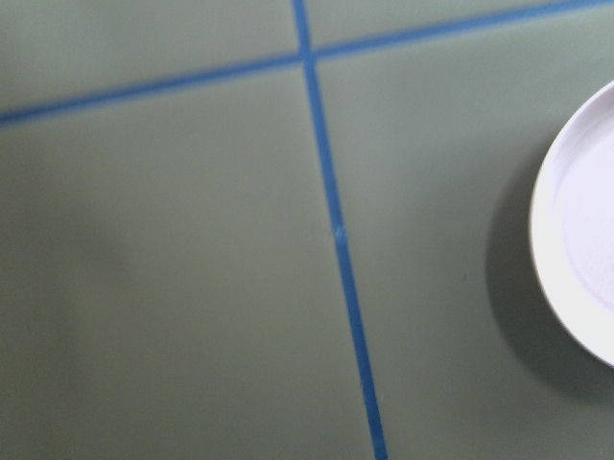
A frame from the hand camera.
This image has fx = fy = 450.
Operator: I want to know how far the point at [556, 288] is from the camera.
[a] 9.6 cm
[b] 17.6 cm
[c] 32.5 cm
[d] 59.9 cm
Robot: [c]
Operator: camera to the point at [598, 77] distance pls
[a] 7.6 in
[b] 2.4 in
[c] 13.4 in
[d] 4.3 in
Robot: [c]
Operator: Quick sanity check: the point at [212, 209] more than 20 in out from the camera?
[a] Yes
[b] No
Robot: [b]
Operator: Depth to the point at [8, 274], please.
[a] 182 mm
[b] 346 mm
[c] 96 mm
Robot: [b]
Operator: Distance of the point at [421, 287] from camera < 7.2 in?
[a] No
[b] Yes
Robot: [a]
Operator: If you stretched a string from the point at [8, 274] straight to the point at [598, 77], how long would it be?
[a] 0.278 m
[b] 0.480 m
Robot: [b]
